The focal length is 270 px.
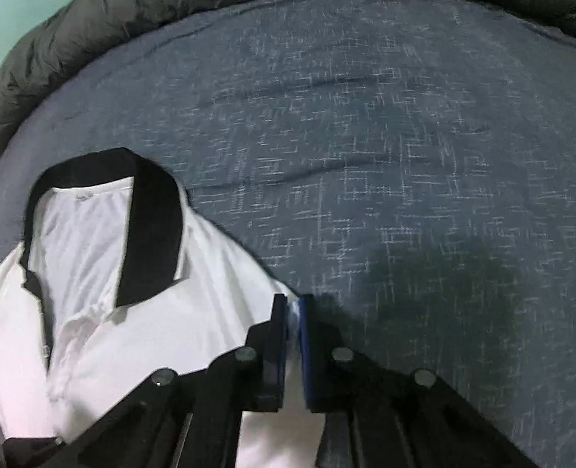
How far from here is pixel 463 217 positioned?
0.421ft

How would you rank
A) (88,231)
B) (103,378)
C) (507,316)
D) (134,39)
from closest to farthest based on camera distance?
1. (507,316)
2. (103,378)
3. (88,231)
4. (134,39)

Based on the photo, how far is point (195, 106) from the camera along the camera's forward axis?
212 millimetres

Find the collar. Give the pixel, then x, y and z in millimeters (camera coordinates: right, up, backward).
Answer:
(149, 232), at (-87, 1, -151)

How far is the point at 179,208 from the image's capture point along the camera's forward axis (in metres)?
0.163

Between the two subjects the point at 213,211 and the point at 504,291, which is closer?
the point at 504,291

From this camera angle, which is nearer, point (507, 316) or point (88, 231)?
point (507, 316)

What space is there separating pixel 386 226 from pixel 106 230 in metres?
0.201

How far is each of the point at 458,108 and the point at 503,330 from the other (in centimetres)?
16.1

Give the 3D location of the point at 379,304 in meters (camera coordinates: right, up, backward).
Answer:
(0.045, -0.035, -0.123)

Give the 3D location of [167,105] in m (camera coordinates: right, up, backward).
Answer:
(-0.121, 0.129, -0.225)

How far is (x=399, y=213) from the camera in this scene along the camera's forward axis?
0.138 metres

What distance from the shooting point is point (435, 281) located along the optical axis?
0.394ft

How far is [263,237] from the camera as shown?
150mm

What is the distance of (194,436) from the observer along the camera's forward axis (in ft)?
0.152

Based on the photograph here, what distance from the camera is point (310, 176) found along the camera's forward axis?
15.8 cm

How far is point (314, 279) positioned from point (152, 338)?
102mm

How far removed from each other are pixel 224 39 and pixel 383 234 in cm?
30.5

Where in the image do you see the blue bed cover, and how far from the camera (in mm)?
[422,154], 149 mm
